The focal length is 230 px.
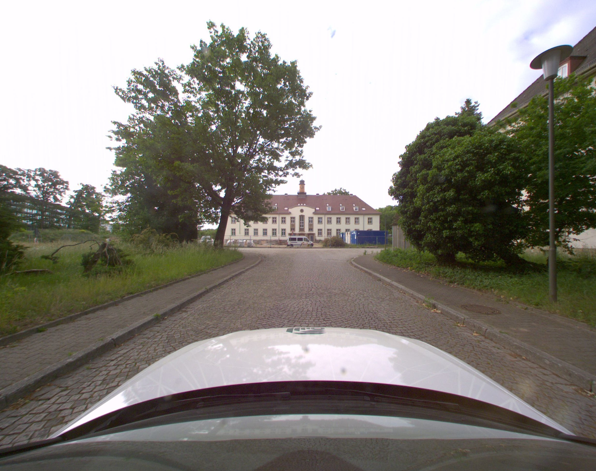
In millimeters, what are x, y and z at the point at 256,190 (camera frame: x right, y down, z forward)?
(-2941, -3210, 16942)

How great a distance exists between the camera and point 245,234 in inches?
2981

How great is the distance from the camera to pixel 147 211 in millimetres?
24823

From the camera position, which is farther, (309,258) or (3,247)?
(309,258)

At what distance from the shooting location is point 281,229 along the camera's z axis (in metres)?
75.5

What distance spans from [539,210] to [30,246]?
20218 mm

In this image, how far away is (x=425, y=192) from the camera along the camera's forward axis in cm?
850

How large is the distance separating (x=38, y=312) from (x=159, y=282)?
2846mm

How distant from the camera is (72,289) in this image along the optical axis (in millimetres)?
5648

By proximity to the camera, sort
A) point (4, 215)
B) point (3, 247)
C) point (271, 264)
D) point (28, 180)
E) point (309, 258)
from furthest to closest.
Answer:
point (28, 180), point (309, 258), point (271, 264), point (4, 215), point (3, 247)

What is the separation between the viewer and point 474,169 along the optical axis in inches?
295

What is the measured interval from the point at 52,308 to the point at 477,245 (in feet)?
36.4

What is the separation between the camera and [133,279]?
6.86 meters

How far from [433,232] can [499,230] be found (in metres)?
1.97

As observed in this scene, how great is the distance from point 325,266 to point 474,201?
23.4ft

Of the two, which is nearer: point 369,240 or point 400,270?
point 400,270

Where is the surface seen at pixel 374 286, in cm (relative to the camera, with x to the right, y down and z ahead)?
(250, 164, 758)

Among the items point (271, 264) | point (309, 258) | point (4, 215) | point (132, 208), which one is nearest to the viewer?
point (4, 215)

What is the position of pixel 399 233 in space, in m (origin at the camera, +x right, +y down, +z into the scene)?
(8.96, -0.13, 20.40)

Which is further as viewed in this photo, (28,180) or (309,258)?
(28,180)

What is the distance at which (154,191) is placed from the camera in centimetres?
2524

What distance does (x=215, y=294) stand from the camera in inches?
263

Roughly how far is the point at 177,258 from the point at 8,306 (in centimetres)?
645
